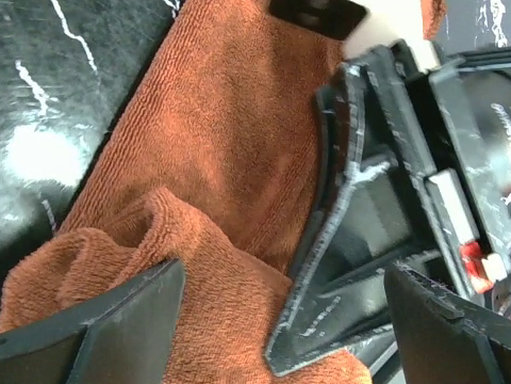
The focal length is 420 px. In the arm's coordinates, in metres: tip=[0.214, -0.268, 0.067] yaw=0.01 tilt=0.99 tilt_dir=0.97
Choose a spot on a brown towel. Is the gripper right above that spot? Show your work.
Brown towel: at (202, 179)
Spot straight below the gripper: (254, 267)
Offset right in the image ≈ 0.000 m
Offset up in the image ≈ 0.033 m
Image right, in the arm's axes = (cos(yaw), sin(yaw)) = (cos(0.01), sin(0.01)) = (1.000, 0.010)
Image up, in the arm's axes = (-sin(yaw), cos(yaw)) = (-0.010, 1.000)
Move = offset right × image right + offset up × image up = 0.000 × (1.000, 0.010) + 0.033 × (-0.010, 1.000) = (0.000, 0.033) m
Target = tip + move = (0.214, -0.268) + (0.000, 0.033) = (0.214, -0.235) m
Length of the move = √(0.000² + 0.033²) = 0.033 m
Lined up (within 0.02 m)? 0.033 ≥ 0.02, so no
